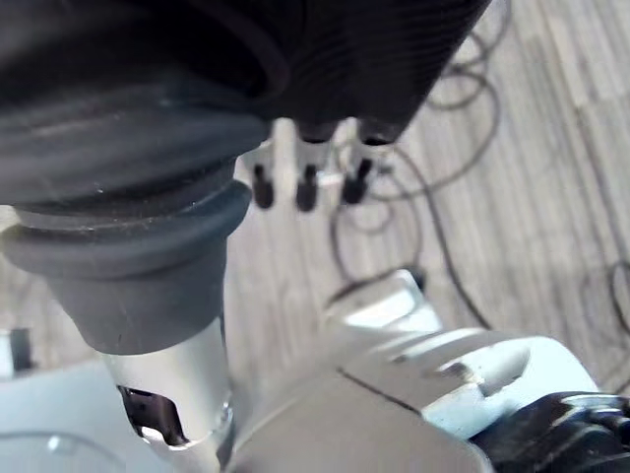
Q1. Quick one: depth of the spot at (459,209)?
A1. 22.4 inches

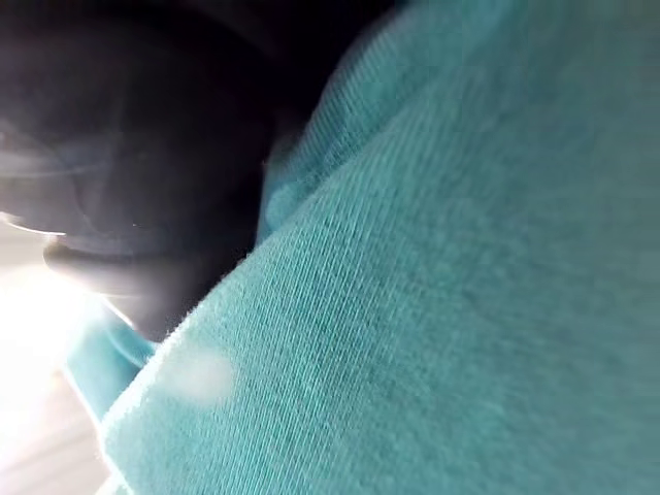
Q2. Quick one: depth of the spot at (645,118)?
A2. 1.3 inches

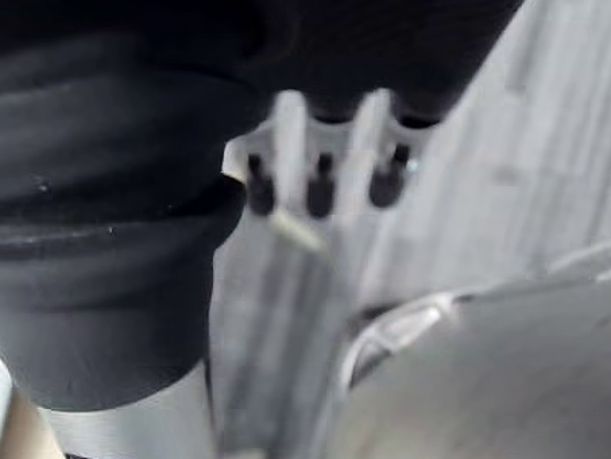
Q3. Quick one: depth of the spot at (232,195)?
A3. 2.6 inches

